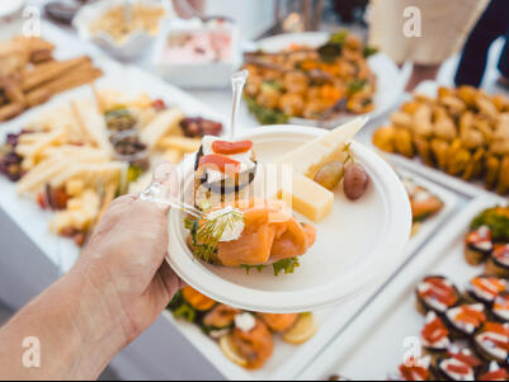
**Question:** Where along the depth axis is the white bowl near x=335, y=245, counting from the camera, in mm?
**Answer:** 456 mm

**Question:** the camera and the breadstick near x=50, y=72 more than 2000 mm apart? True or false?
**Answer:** false

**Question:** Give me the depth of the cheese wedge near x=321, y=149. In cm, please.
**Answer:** 48.3 cm

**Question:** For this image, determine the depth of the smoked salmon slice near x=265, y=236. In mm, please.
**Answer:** 426 mm

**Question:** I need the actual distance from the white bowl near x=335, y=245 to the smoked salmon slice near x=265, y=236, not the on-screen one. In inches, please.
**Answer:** 2.6 in

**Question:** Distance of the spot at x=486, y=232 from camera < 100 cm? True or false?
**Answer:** true

